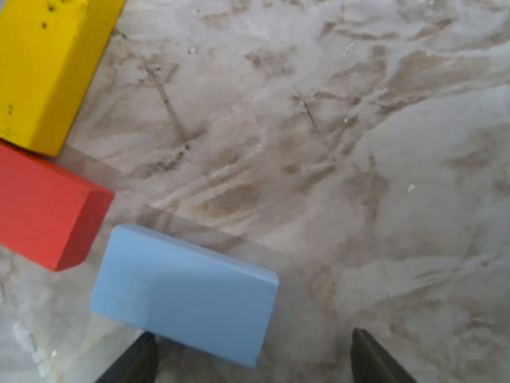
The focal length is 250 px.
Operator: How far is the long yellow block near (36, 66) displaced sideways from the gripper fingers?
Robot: 79mm left
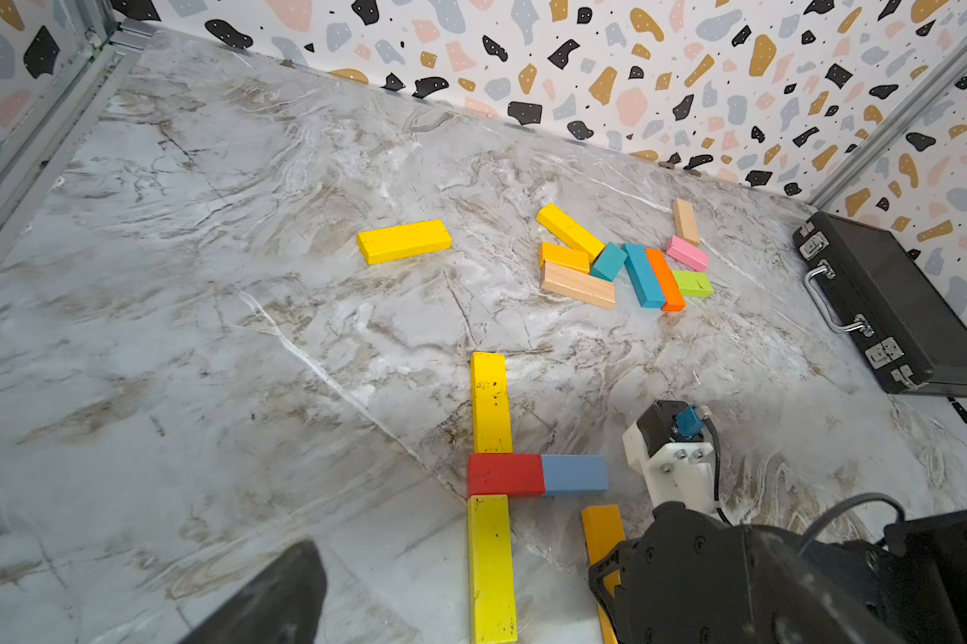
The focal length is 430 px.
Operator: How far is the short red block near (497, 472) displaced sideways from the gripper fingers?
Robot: 29mm left
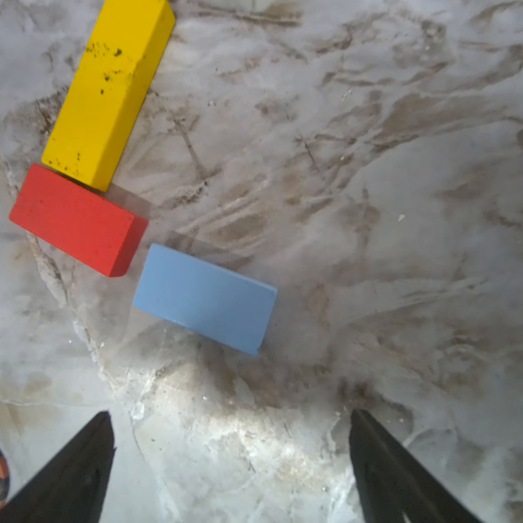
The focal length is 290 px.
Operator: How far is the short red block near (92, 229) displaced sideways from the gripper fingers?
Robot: 66mm left
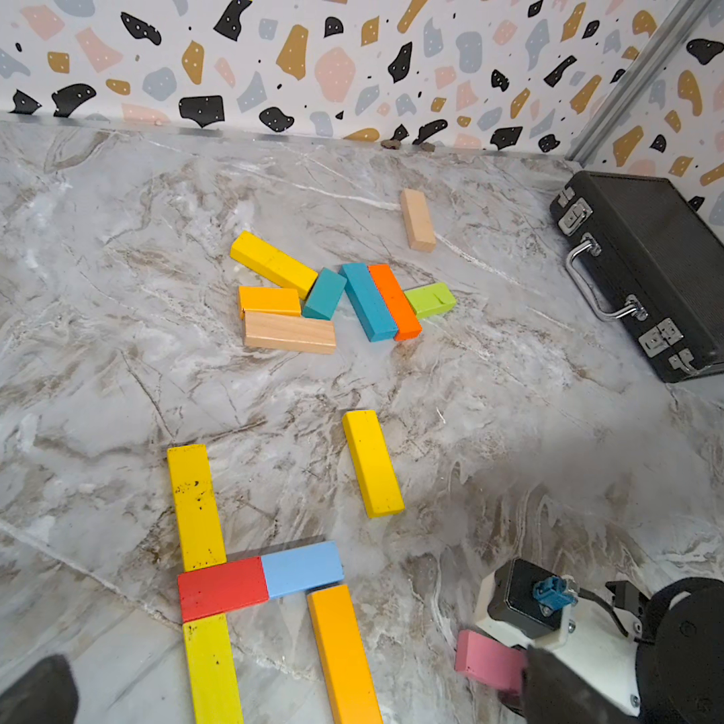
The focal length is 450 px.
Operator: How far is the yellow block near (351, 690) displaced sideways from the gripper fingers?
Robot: 38mm right
